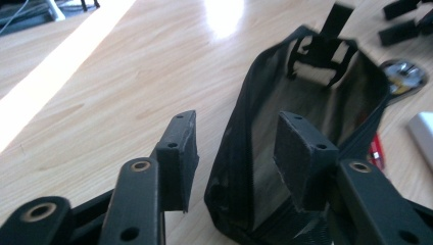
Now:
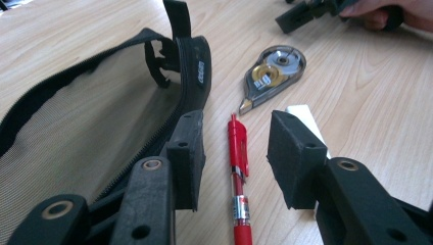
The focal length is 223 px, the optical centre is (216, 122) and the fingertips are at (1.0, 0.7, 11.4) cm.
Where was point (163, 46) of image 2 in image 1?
[311, 42]
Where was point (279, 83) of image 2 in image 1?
[401, 92]
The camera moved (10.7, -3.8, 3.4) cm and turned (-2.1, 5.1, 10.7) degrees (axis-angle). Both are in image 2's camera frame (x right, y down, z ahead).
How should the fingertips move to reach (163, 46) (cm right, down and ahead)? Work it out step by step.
Match in image 1: (311, 42)
Lens distortion: small
Corrected for the turn = (311, 42) rotated by (2.1, -5.1, -10.7) degrees = (273, 21)
Parallax in x = 273 - 163 = 110 px
Pixels from centre = 273 - 216 = 57 px
Depth = (focal length × move right - pixels from centre × move ahead) / parallax = (223 × 10.7 - 57 × 3.4) / 110 = (2386.1 - 193.8) / 110 = 2192.3 / 110 = 19.9 cm
Right of the camera = (x - centre x) × depth / focal length = (163 - 216) × 19.9 / 223 = -4.7 cm
Down from the camera = (y - centre y) × depth / focal length = (46 - 122) × 19.9 / 223 = -6.8 cm
Offset = (right, down, depth) - fingertips = (-4.7, -6.8, 19.9) - (1.0, 0.7, 11.4) = (-5.7, -7.5, 8.5) cm
Would the fingertips close on that exact spot? no
